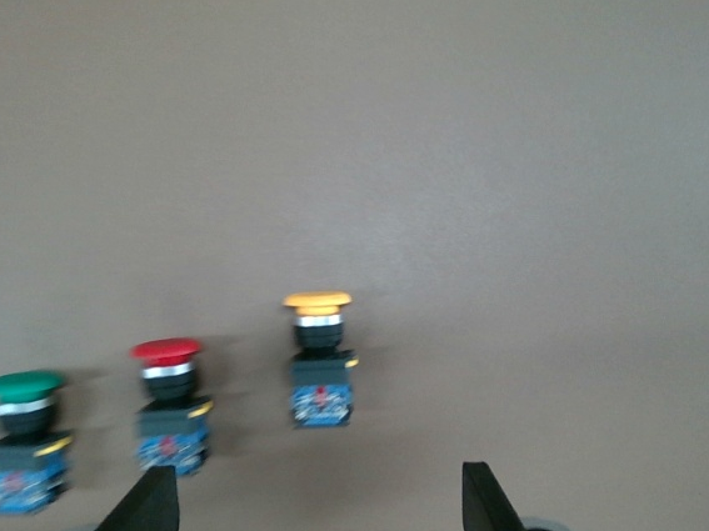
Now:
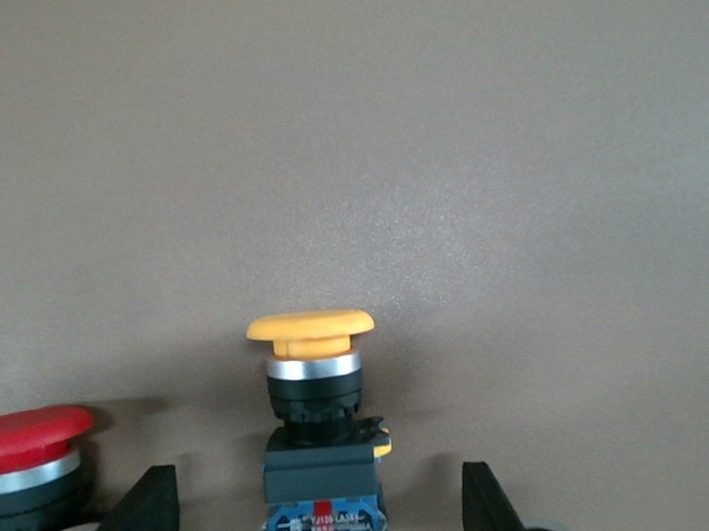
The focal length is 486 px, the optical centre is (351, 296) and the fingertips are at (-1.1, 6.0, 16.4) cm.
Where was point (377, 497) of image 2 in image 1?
[348, 386]
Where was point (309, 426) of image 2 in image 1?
[315, 349]
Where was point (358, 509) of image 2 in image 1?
[338, 391]
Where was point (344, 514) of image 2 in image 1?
[332, 393]
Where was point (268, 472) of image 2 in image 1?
[293, 372]
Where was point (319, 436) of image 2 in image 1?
[319, 354]
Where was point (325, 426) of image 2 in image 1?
[323, 349]
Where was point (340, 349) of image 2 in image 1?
[332, 311]
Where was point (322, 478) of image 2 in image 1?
[321, 375]
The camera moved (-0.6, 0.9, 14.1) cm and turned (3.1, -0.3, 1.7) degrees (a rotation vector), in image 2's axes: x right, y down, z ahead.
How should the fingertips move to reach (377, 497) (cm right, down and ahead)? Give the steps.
Same point in image 1: (348, 386)
Lens distortion: small
Without the rotation = (348, 386) rotated by (-3.1, 0.3, -1.7) degrees = (354, 414)
Shift in y = 414 − 497 = -83 px
Pixels from centre = 414 − 296 = 118 px
Depth = (focal length × move down − pixels from centre × move ahead) / shift = (486 × 0.9 − 118 × 14.1) / (-83) = (437.4 − 1663.8) / (-83) = -1226.4 / (-83) = 14.8 cm
Right of the camera = (x − centre x) × depth / focal length = (377 − 351) × 14.8 / 486 = 0.8 cm
Down from the camera = (y − centre y) × depth / focal length = (497 − 296) × 14.8 / 486 = 6.1 cm
Offset = (right, down, depth) − fingertips = (0.8, 6.1, 14.8) − (-1.1, 6.0, 16.4) = (1.9, 0.1, -1.6) cm
If I closed now, would that point be between the fingertips? yes
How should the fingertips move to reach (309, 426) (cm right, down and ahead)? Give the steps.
Same point in image 1: (315, 349)
Lens distortion: small
Without the rotation = (315, 349) rotated by (-3.1, 0.3, -1.7) degrees = (319, 377)
Shift in y = 377 − 426 = -49 px
Pixels from centre = 377 − 296 = 81 px
Depth = (focal length × move down − pixels from centre × move ahead) / shift = (486 × 0.9 − 81 × 14.1) / (-49) = (437.4 − 1142.1) / (-49) = -704.7 / (-49) = 14.4 cm
Right of the camera = (x − centre x) × depth / focal length = (309 − 351) × 14.4 / 486 = -1.2 cm
Down from the camera = (y − centre y) × depth / focal length = (426 − 296) × 14.4 / 486 = 3.9 cm
Offset = (right, down, depth) − fingertips = (-1.2, 3.9, 14.4) − (-1.1, 6.0, 16.4) = (-0.1, -2.1, -2.0) cm
If I closed now, would that point be between the fingertips? no
